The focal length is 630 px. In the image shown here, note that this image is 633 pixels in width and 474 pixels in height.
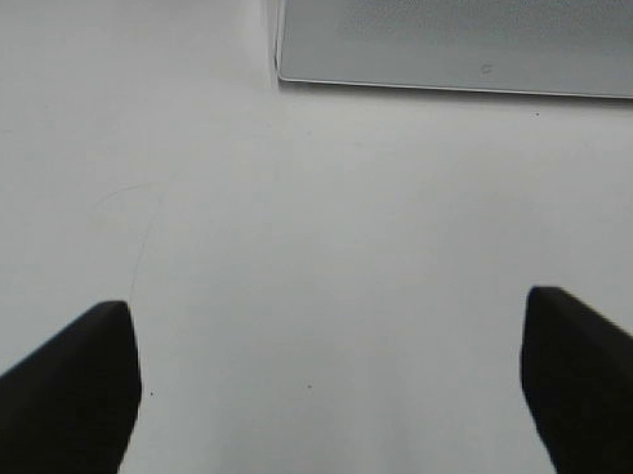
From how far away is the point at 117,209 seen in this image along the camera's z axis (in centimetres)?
44.5

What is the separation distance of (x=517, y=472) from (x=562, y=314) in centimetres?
28.7

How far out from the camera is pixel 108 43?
1.803ft

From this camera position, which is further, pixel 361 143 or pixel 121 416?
pixel 361 143

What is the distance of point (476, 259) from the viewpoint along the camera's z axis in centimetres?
44.1

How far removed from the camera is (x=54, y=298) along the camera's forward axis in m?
0.400

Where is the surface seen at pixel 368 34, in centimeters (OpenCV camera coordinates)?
(3.9, -15.5, 47.8)

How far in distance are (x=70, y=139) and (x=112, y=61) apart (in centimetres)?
9.5

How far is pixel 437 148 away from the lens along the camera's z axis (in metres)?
0.503

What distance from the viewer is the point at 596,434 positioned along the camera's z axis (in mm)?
96

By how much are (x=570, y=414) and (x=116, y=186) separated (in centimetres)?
40.2

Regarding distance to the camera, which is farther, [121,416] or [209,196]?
[209,196]

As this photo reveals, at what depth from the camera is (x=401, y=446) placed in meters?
0.362

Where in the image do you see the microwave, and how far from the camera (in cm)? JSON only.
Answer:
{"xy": [489, 5], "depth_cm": 46.4}

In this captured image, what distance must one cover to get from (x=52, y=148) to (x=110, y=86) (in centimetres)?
7.7

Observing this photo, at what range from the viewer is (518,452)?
365 mm

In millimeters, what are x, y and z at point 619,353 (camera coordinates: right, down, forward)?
(44, 17, 93)

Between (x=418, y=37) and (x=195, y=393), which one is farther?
(x=418, y=37)
